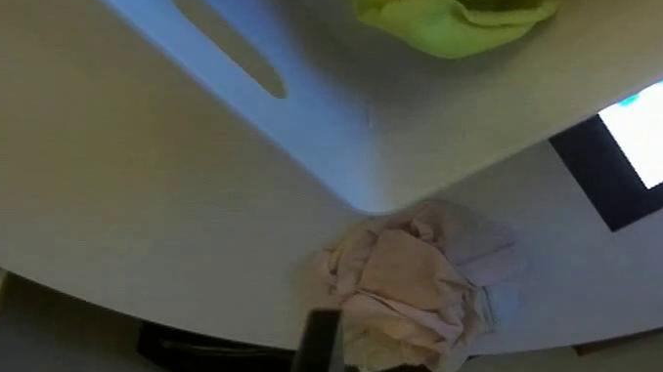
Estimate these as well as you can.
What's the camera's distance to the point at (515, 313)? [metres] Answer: roughly 0.895 metres
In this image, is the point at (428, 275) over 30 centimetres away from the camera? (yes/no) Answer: yes
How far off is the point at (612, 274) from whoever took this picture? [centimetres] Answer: roughly 84.8 centimetres
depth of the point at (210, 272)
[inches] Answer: roughly 32.7 inches
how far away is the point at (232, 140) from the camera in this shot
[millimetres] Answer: roughly 670 millimetres
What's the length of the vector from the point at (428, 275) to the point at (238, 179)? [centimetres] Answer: roughly 22.2 centimetres
